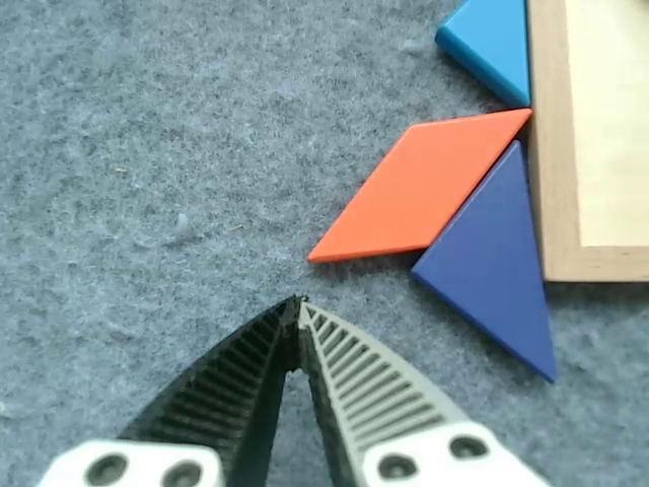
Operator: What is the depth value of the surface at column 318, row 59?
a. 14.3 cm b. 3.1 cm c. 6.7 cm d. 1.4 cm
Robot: a. 14.3 cm
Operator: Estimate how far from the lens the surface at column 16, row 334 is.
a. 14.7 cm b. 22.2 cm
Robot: a. 14.7 cm
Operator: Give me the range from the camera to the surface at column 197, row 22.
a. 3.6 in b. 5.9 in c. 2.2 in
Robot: b. 5.9 in
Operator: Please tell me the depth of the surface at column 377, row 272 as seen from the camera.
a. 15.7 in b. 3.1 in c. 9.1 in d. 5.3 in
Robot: d. 5.3 in
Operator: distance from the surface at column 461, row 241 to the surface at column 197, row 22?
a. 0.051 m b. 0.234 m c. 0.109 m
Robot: c. 0.109 m
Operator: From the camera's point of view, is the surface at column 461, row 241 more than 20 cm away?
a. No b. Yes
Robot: a. No
